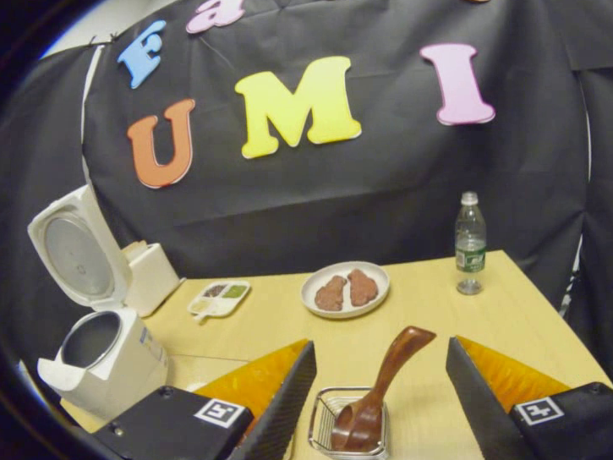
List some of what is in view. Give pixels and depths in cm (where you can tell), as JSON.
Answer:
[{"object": "open rice cooker", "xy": [106, 354]}, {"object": "small sectioned tray", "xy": [219, 298], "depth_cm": 68.8}, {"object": "small wire holder", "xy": [325, 435]}, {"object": "plastic bottle", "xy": [470, 241], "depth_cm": 41.7}, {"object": "brown wooden spoon", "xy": [376, 389]}, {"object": "wooden table", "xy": [511, 325], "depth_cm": 32.9}]

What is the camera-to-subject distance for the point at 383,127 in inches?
26.05

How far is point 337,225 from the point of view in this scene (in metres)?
0.77

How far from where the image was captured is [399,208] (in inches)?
28.04

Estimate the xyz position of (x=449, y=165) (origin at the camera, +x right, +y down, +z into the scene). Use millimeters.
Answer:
(381, -209, 642)

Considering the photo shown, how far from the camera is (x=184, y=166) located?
2.705 feet

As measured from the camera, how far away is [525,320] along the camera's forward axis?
323 mm

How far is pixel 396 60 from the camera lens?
0.60 metres

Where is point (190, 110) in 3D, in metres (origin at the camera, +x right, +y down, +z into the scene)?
(-0.422, -0.446, 0.765)

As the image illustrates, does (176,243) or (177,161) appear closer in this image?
(177,161)

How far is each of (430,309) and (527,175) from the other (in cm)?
57.1

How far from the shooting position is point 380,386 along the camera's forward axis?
209 millimetres

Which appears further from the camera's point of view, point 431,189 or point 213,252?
point 213,252

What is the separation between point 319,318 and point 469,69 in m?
0.84

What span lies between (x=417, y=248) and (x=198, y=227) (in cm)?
71.4

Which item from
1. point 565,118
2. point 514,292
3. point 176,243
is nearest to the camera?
point 514,292

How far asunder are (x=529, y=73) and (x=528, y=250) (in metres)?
0.69

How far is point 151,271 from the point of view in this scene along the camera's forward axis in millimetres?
721
